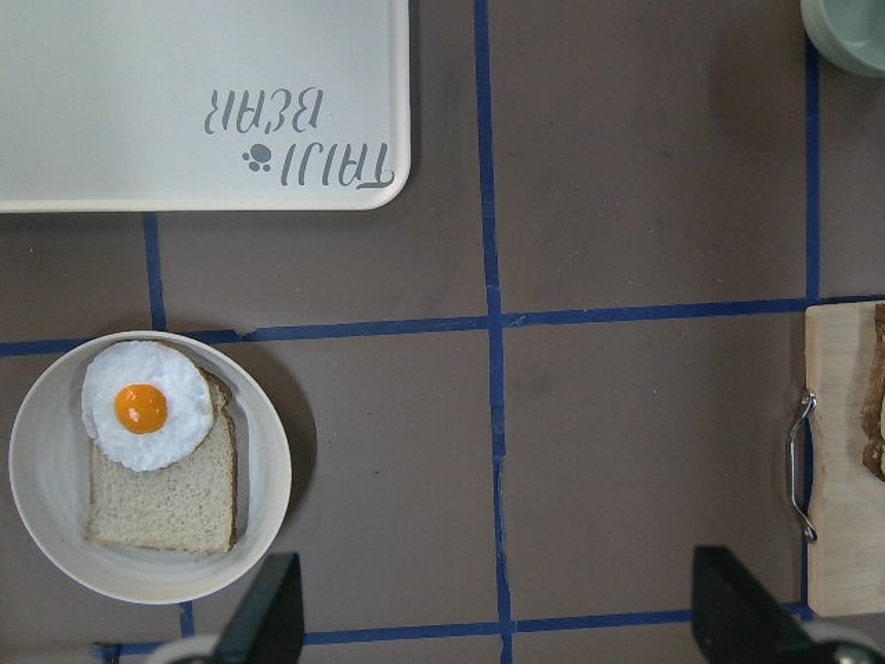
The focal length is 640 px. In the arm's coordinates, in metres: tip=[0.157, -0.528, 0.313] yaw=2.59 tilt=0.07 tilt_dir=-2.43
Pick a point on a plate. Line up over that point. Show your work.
Plate: at (50, 441)
Going straight down, the gripper lands at: (454, 390)
Gap right in the picture ≈ -0.296 m
Gap up in the picture ≈ -0.030 m
Picture right, in the arm's axes = (cos(yaw), sin(yaw)) = (cos(2.59), sin(2.59)) = (-0.852, 0.524)
Picture up, in the arm's axes = (-sin(yaw), cos(yaw)) = (-0.524, -0.852)
Move = gap right × picture right + gap up × picture up = -0.296 × (-0.852, 0.524) + (-0.030) × (-0.524, -0.852) = (0.268, -0.130) m
Goal = tip + move = (0.157, -0.528) + (0.268, -0.130) = (0.425, -0.658) m
Length of the move = √(0.268² + (-0.130)²) = 0.298 m
Lined up before the move (within 0.02 m)? 0.298 ≥ 0.02, so no
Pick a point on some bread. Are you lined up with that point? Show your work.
Bread: at (180, 505)
Going straight down, the gripper lands at: (454, 390)
Gap right in the picture ≈ -0.202 m
Gap up in the picture ≈ -0.078 m
Picture right, in the arm's axes = (cos(yaw), sin(yaw)) = (cos(2.59), sin(2.59)) = (-0.852, 0.524)
Picture up, in the arm's axes = (-sin(yaw), cos(yaw)) = (-0.524, -0.852)
Move = gap right × picture right + gap up × picture up = -0.202 × (-0.852, 0.524) + (-0.078) × (-0.524, -0.852) = (0.213, -0.039) m
Goal = tip + move = (0.157, -0.528) + (0.213, -0.039) = (0.370, -0.567) m
Length of the move = √(0.213² + (-0.039)²) = 0.217 m
Lined up (within 0.02 m)? 0.217 ≥ 0.02, so no
